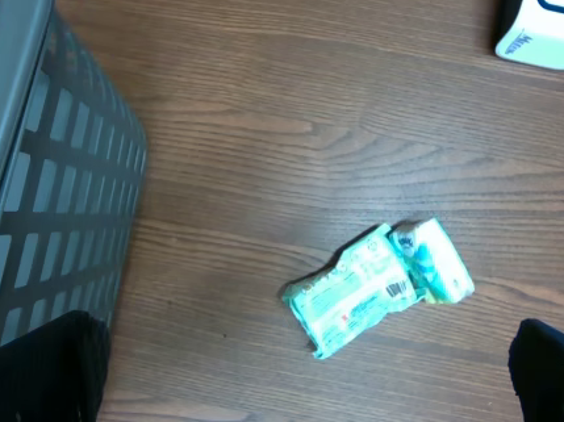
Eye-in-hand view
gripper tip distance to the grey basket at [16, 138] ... 13.3 centimetres
